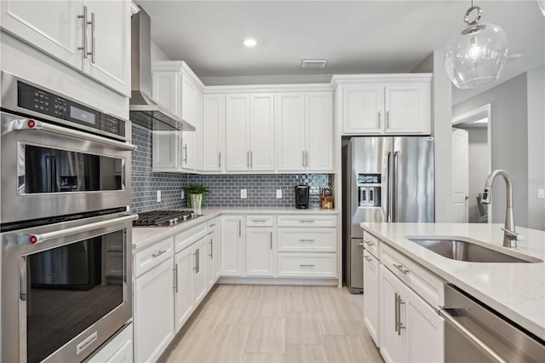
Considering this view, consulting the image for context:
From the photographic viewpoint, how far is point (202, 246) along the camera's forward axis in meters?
2.94

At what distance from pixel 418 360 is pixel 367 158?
2.33m

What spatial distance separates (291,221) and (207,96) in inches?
76.8

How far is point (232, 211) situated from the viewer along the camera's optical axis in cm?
366

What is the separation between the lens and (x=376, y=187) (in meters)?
3.44

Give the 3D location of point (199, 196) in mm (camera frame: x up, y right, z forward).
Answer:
(-172, -838, 3482)

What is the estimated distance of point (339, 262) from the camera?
3594mm

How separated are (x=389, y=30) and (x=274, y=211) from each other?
2.29m

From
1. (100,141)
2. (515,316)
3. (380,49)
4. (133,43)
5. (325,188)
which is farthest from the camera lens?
(325,188)

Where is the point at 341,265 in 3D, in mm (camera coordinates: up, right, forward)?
(-1014, 839, 3656)

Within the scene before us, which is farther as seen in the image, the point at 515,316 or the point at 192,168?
the point at 192,168

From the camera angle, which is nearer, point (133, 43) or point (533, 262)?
point (533, 262)

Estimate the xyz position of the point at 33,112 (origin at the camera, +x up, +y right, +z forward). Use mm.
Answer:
(209, -718, 909)

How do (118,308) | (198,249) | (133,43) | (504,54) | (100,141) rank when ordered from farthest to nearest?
1. (198,249)
2. (133,43)
3. (504,54)
4. (118,308)
5. (100,141)

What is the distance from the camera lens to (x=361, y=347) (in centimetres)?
229

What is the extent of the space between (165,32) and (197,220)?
1918 millimetres

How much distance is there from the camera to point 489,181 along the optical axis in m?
1.56

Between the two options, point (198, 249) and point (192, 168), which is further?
point (192, 168)

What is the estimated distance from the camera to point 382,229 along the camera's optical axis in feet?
6.92

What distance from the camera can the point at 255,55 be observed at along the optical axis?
3.60 meters

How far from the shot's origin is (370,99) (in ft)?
11.9

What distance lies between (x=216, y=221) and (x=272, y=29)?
7.05 ft

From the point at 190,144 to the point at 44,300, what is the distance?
2.66 meters
